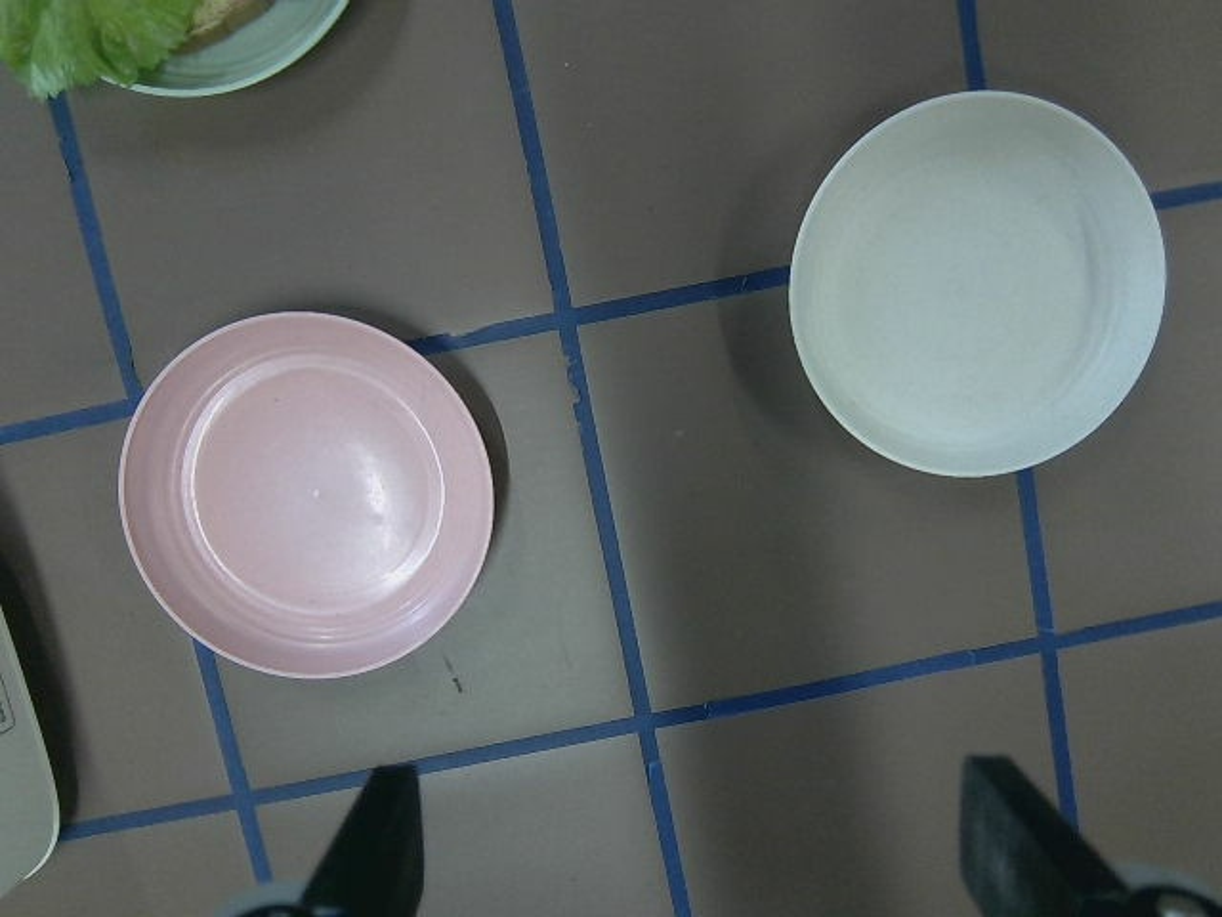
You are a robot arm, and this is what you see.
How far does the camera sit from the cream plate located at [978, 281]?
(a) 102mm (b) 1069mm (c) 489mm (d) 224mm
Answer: c
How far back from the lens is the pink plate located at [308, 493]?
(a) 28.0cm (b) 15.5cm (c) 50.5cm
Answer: c
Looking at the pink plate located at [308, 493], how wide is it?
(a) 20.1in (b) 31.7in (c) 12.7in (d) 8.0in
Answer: d
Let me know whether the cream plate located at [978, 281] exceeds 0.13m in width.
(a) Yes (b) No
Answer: a
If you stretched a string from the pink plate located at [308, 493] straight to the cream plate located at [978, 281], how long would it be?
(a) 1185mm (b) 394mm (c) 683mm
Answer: b
